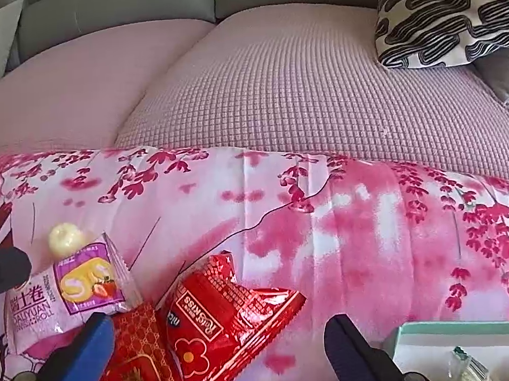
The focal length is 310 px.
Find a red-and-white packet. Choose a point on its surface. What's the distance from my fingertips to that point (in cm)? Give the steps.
Where the fingertips would meet: pixel (219, 316), depth ≈ 12.9 cm
Red-and-white packet: pixel (220, 324), depth ≈ 14.2 cm
Forward = object depth - fingertip depth = 14.2 - 12.9 = 1.3 cm
Right of the fingertips ≈ 0.1 cm
Down from the fingertips ≈ 0.7 cm
Total distance = √(forward² + right² + down²) = √(1.3² + 0.1² + 0.7²) = 1.5 cm
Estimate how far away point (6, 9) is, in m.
0.727
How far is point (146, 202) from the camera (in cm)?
25.0
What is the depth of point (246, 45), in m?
0.419
